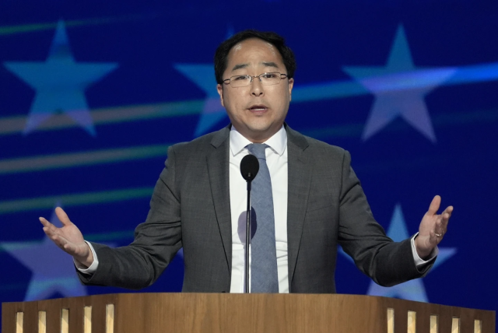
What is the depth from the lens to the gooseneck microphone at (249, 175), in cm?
912.5
